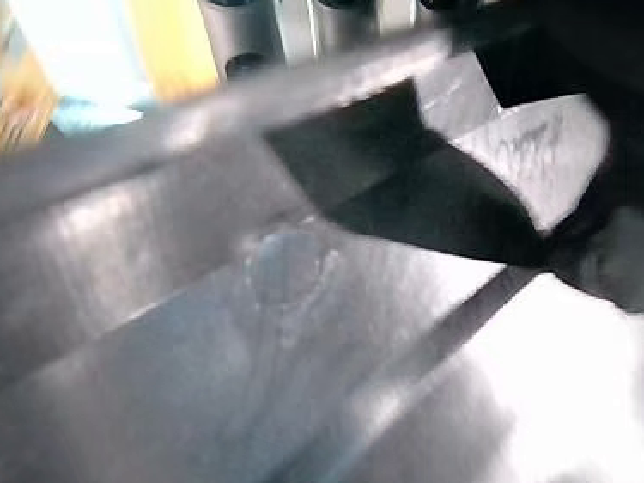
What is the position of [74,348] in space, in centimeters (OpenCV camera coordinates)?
(-3.4, 1.5, 8.3)

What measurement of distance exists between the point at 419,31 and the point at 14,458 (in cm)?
8.8

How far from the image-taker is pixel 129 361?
8.7 cm

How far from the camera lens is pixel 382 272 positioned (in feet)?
0.330

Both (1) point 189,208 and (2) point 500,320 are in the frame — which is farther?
(2) point 500,320

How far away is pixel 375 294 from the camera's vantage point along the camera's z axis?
4.00 inches

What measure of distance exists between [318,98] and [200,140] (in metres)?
0.020

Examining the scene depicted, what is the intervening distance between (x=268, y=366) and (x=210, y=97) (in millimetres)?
49

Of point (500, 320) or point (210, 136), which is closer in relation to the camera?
point (210, 136)

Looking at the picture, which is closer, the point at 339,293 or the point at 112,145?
the point at 112,145

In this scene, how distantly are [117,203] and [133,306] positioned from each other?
0.64 inches

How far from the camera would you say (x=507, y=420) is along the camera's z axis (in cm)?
12.9

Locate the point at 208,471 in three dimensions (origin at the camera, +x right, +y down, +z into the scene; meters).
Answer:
(-0.018, 0.038, 0.095)

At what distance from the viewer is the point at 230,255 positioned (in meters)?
0.091

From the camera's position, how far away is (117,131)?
0.073 m

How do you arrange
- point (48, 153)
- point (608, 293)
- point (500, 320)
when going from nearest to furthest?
point (48, 153) < point (608, 293) < point (500, 320)

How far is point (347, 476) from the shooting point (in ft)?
0.382

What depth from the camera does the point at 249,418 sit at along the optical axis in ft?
0.324

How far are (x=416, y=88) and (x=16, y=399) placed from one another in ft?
0.255

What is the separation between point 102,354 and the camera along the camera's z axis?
3.38 inches

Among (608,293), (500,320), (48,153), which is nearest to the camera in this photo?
(48,153)

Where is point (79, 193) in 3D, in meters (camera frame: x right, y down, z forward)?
(-0.032, -0.007, 0.077)
